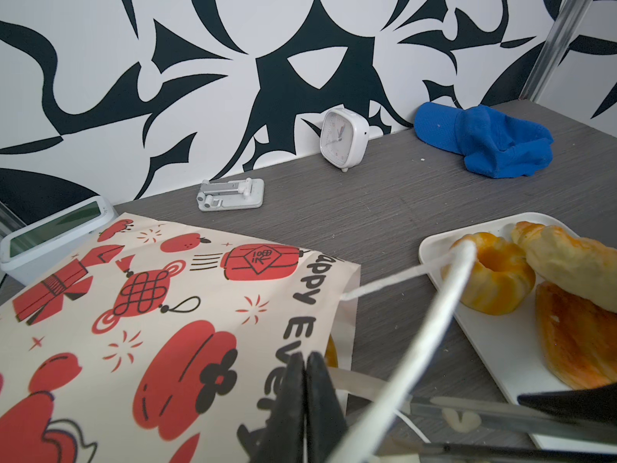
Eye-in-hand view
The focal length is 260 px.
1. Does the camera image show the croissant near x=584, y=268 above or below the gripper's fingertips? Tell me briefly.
In the camera image, the croissant near x=584, y=268 is above the gripper's fingertips.
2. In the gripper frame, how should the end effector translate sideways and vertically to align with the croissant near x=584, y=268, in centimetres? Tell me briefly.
The gripper should go 26.2 centimetres right and 5.6 centimetres down.
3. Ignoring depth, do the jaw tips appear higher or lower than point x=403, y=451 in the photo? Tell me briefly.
In the photo, the jaw tips appear higher than point x=403, y=451.
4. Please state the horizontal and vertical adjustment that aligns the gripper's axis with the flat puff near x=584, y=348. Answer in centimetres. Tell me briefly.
You'd move 26.9 centimetres right and 12.4 centimetres down.
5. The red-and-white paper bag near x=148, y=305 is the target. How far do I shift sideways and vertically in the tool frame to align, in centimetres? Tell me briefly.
Go 9.7 centimetres left and 3.0 centimetres down.
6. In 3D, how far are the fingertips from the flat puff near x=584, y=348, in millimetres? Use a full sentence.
The distance from the fingertips to the flat puff near x=584, y=348 is 314 millimetres.
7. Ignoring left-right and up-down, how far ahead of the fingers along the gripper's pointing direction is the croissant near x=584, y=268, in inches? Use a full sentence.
The axial distance from the jaws to the croissant near x=584, y=268 is 5.1 inches.
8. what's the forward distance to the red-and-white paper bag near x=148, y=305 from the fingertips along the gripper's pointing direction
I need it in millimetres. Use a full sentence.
The forward distance from the fingertips along the gripper's pointing direction to the red-and-white paper bag near x=148, y=305 is 64 millimetres.
